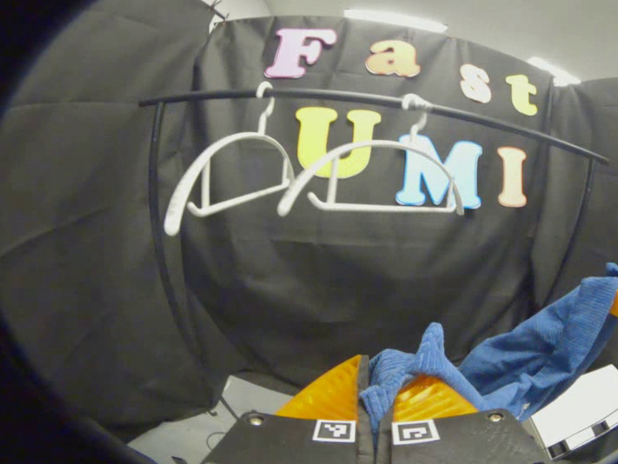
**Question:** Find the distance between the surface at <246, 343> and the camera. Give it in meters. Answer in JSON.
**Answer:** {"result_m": 1.253}

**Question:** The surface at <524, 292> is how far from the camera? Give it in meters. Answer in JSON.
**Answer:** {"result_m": 1.096}

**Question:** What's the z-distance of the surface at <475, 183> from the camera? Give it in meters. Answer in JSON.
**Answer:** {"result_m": 0.954}

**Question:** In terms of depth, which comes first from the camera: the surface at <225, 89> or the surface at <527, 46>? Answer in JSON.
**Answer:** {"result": "surface at <225, 89>"}

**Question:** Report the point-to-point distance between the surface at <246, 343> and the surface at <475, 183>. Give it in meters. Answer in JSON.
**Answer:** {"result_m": 1.419}

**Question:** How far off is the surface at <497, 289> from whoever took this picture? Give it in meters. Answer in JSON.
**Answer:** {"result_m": 1.087}

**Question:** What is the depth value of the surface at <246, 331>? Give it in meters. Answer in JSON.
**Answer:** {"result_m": 1.221}

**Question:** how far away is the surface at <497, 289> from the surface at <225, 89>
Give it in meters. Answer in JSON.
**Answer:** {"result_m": 1.767}

